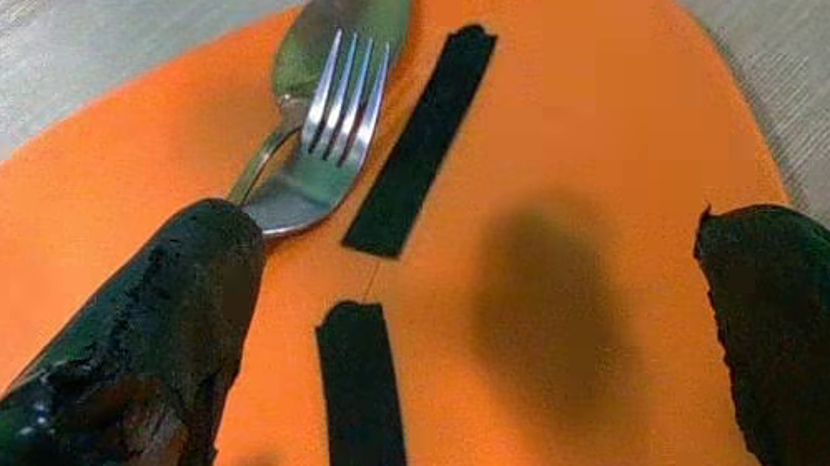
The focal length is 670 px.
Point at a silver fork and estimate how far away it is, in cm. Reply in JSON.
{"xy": [315, 178], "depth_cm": 18.4}
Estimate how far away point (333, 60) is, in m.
0.191
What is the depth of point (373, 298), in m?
0.167
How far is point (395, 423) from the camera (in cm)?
14.6
